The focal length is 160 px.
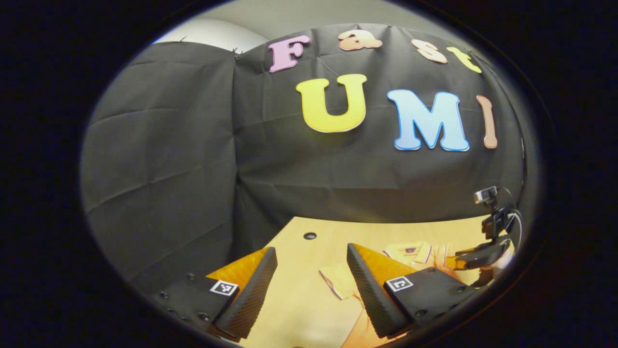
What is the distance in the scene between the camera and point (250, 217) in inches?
41.04

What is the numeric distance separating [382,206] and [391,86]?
0.72 m

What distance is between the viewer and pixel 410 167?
0.60 m

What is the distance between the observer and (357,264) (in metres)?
0.11

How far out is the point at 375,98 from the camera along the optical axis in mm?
645

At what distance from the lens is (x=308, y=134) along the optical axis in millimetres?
801

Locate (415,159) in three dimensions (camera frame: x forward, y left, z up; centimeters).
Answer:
(58.0, -49.2, 9.2)

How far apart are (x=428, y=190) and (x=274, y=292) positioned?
30.65 inches

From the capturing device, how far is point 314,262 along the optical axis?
484mm

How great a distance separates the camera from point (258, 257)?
120mm

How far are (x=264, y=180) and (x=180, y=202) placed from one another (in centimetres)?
54.8

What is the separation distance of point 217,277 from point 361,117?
81.9cm

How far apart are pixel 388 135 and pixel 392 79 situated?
401mm

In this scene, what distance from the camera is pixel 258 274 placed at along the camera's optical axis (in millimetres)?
90

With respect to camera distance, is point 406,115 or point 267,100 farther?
point 267,100

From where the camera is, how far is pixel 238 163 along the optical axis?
1036 millimetres

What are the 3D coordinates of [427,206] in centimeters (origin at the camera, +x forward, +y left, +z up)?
(57.8, -58.0, -15.9)

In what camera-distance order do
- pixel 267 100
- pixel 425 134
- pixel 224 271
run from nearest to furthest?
pixel 224 271 < pixel 425 134 < pixel 267 100

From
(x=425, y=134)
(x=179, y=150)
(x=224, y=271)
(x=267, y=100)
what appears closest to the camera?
(x=224, y=271)

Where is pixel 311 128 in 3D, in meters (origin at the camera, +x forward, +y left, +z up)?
(0.800, -0.017, 0.303)

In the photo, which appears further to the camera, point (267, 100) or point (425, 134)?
point (267, 100)

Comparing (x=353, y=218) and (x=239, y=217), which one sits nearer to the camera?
(x=353, y=218)

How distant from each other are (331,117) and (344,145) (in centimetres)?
19.2
